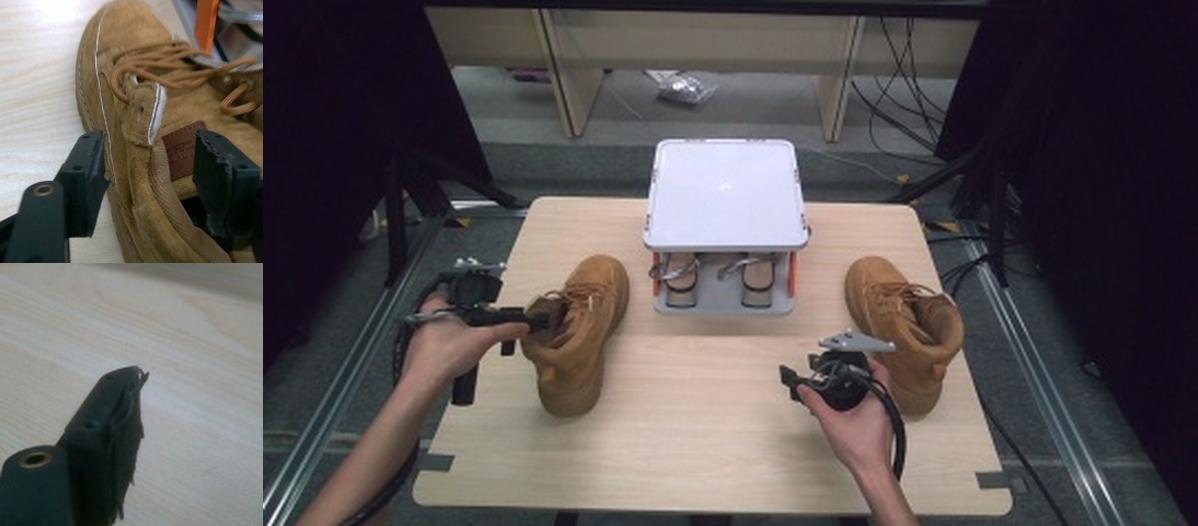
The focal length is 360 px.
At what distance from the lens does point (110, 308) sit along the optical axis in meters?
0.22

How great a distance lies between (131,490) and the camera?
16.2 cm

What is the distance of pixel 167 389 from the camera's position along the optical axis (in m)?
0.18

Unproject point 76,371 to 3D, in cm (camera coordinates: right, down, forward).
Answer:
(-2.9, -1.3, 20.4)

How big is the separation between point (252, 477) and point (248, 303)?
96 millimetres

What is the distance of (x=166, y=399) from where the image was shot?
17.7 centimetres

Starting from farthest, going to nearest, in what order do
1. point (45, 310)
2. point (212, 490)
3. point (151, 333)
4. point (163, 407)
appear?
point (45, 310) > point (151, 333) > point (163, 407) > point (212, 490)

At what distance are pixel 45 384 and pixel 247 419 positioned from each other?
11.1cm

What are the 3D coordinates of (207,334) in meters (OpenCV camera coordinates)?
(0.041, -0.032, 0.188)

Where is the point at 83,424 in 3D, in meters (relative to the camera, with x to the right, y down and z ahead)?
(-0.009, 0.006, 0.072)

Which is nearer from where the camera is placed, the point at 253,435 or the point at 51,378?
the point at 253,435

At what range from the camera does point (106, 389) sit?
8.7 cm

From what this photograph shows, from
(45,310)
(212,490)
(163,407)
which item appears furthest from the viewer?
(45,310)

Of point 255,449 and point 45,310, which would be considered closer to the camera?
point 255,449

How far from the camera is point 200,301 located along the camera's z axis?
200 millimetres

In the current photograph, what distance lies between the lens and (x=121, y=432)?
77 mm

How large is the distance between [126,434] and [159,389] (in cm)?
10.2

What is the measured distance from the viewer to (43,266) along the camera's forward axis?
0.858 ft

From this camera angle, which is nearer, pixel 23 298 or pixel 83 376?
pixel 83 376

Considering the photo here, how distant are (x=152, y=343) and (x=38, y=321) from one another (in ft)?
0.26

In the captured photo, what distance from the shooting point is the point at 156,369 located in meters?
0.19

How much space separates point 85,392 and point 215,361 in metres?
0.07

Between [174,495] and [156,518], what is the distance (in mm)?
12
